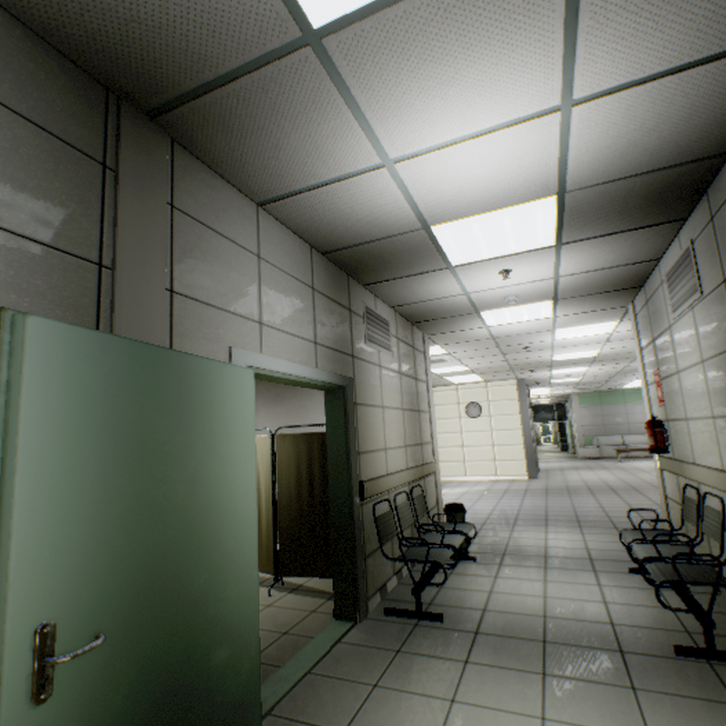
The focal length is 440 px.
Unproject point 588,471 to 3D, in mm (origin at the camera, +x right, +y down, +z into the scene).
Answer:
(8077, 3922, 16475)

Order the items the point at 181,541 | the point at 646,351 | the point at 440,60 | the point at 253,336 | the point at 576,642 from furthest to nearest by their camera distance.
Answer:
the point at 646,351 → the point at 576,642 → the point at 253,336 → the point at 440,60 → the point at 181,541

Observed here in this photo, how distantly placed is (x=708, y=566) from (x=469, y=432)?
475 inches

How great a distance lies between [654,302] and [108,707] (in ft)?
19.9

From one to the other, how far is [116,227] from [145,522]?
4.35 feet

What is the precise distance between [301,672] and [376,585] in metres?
1.48

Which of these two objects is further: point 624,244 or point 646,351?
point 646,351

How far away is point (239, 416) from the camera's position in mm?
2495

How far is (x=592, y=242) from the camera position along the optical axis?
4281 millimetres

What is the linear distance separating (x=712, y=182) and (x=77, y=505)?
4394 millimetres

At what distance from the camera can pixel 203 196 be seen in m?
2.62

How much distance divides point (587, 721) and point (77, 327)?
127 inches

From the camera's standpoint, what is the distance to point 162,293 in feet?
7.17

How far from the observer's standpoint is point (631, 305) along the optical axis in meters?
6.45

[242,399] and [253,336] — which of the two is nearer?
[242,399]

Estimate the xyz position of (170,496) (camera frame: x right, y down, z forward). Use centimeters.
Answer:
(-85, 59, 189)

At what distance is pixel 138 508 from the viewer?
1713mm

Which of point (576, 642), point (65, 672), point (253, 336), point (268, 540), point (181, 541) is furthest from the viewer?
point (268, 540)

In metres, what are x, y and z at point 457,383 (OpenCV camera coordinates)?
(3.18, 0.70, 15.36)

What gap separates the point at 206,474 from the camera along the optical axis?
2.15 m

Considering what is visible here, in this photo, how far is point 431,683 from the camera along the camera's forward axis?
2.89 m

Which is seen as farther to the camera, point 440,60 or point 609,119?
point 609,119

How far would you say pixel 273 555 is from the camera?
4.84 m
